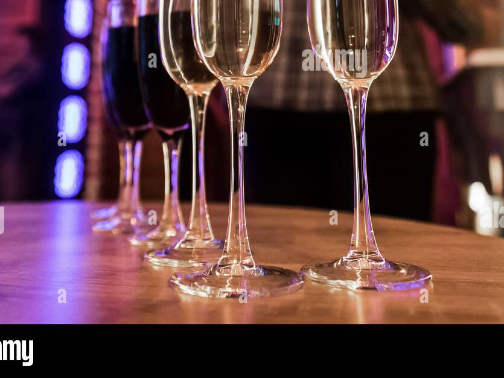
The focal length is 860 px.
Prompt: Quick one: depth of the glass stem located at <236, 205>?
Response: 47.9cm

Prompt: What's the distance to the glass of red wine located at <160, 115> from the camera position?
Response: 62.1cm

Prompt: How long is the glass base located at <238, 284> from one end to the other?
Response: 6.9cm

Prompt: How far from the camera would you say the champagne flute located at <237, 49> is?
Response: 47.5cm

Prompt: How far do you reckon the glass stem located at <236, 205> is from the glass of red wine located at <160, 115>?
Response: 16.6cm

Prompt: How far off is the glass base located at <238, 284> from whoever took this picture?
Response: 44.8cm

